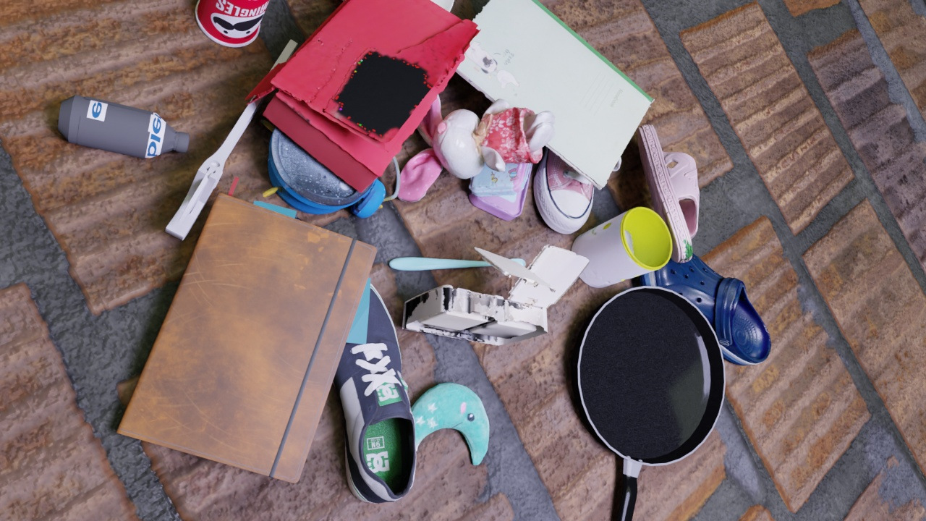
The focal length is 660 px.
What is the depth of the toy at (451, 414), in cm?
72.9
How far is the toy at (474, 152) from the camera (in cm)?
77.4
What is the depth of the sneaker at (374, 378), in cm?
67.3
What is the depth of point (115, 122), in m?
0.615
